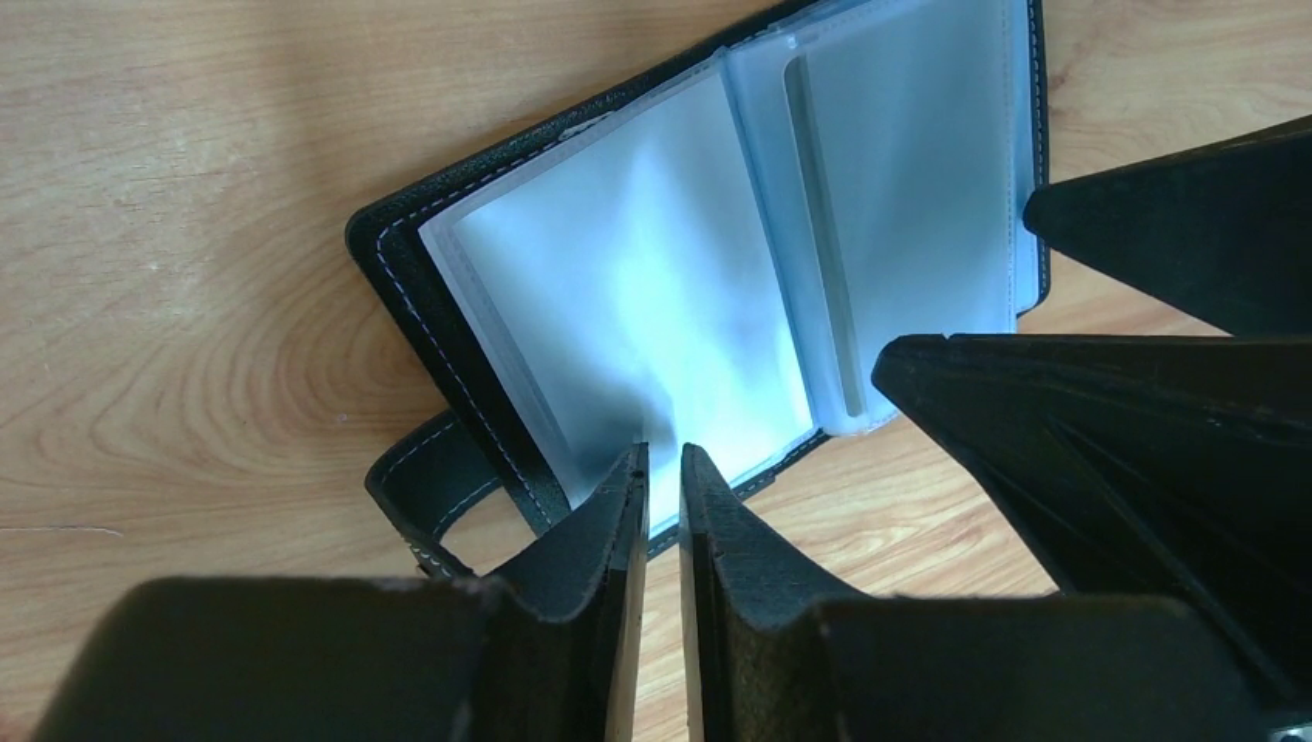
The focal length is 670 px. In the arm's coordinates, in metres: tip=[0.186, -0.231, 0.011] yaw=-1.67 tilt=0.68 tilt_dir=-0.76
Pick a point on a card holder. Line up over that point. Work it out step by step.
Card holder: at (653, 274)
Spot straight below the gripper: (647, 442)
Error right in the image ≈ -0.004 m
Error up in the image ≈ 0.043 m
Image right, in the arm's axes = (cos(yaw), sin(yaw)) = (cos(-1.67), sin(-1.67)) = (-0.099, -0.995)
Image up, in the arm's axes = (-sin(yaw), cos(yaw)) = (0.995, -0.099)
Move = error right × image right + error up × image up = -0.004 × (-0.099, -0.995) + 0.043 × (0.995, -0.099) = (0.043, 0.000) m
Target = tip + move = (0.186, -0.231) + (0.043, 0.000) = (0.229, -0.231) m
Distance to move = √(0.043² + 0.000²) = 0.043 m
Lined up to begin with (within 0.02 m)? 0.043 ≥ 0.02, so no
